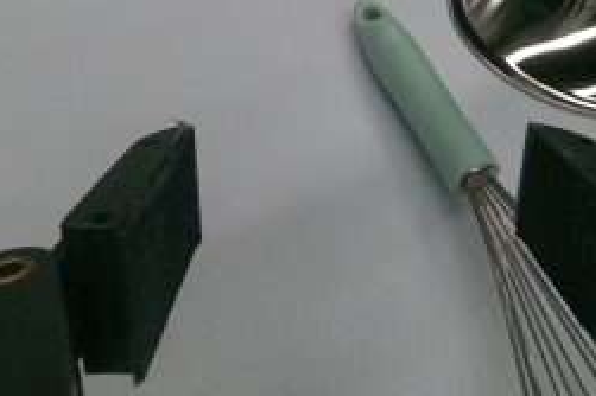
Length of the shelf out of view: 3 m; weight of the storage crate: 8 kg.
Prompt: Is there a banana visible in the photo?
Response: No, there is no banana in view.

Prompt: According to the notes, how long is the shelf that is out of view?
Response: 3 m

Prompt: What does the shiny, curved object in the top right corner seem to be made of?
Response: Polished metal

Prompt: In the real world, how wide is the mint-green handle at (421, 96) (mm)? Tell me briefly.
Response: Something like 24 millimeters.

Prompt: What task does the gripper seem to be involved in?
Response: It seems to be reaching toward a whisk, perhaps to pick it up.

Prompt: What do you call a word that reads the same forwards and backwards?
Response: A palindrome

